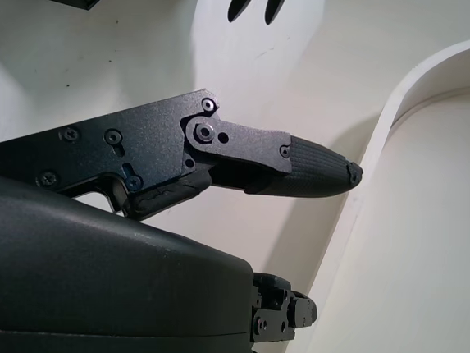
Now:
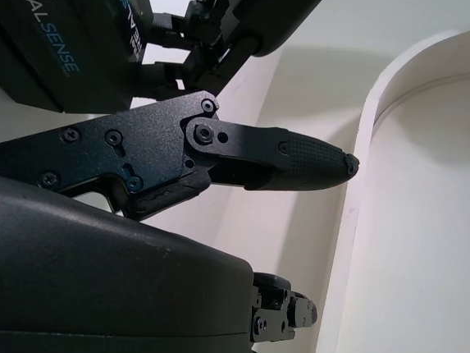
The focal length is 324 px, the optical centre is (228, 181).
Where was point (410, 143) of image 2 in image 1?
[428, 147]
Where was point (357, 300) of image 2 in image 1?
[345, 290]
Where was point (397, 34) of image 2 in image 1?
[435, 35]
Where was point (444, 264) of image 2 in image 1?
[439, 270]
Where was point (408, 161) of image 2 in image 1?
[422, 164]
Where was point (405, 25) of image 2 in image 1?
[446, 27]
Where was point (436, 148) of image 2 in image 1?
[453, 156]
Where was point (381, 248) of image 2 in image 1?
[379, 244]
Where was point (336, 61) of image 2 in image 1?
[367, 55]
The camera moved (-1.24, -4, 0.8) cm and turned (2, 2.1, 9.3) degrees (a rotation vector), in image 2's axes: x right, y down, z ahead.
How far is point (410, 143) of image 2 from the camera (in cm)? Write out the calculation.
Match in image 1: (428, 147)
Lens distortion: small
Corrected for the turn = (428, 147) rotated by (-2, -2.1, -9.3) degrees = (404, 129)
Parallax in y = 129 − 143 = -14 px
Pixels from centre = 129 − 181 = -52 px
Depth = (focal length × move down − pixels from centre × move ahead) ÷ parallax = (324 × (-4) − (-52) × 0.8) ÷ (-14) = (-1296 − (-41.6)) ÷ (-14) = -1254.4 ÷ (-14) = 89.6 cm
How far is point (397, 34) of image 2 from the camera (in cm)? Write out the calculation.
Match in image 1: (435, 35)
Lens distortion: small
Corrected for the turn = (435, 35) rotated by (-2, -2.1, -9.3) degrees = (391, 22)
Parallax in y = 22 − 34 = -12 px
Pixels from centre = 22 − 181 = -159 px
Depth = (focal length × move down − pixels from centre × move ahead) ÷ parallax = (324 × (-4) − (-159) × 0.8) ÷ (-12) = (-1296 − (-127.2)) ÷ (-12) = -1168.8 ÷ (-12) = 97.4 cm
